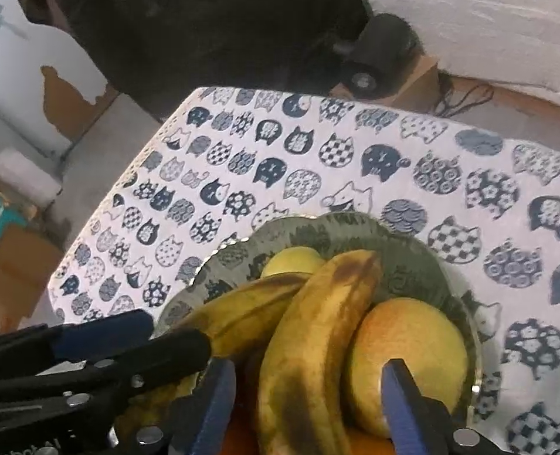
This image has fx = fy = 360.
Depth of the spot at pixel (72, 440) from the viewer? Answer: Approx. 2.8 inches.
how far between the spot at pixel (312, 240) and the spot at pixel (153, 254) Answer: Approx. 9.1 inches.
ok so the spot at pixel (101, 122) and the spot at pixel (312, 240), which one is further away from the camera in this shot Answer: The spot at pixel (101, 122).
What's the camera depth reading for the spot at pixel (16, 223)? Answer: Approx. 46.2 inches.
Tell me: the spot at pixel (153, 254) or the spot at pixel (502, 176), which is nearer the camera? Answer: The spot at pixel (502, 176).
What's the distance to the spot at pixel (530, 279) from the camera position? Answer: Approx. 7.3 inches.
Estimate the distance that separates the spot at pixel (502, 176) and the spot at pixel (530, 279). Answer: Approx. 3.3 inches.
